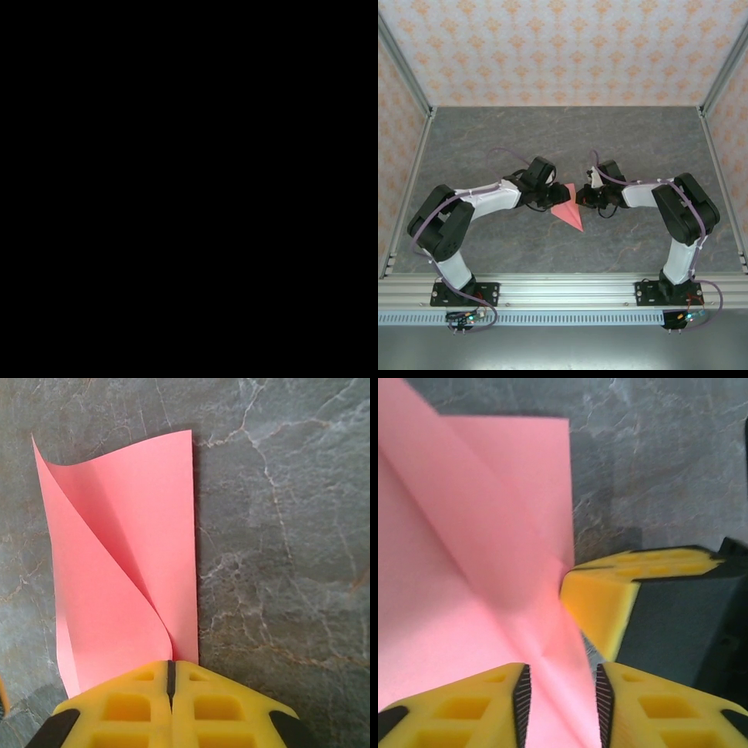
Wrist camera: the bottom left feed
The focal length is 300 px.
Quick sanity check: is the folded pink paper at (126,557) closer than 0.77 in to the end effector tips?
No.
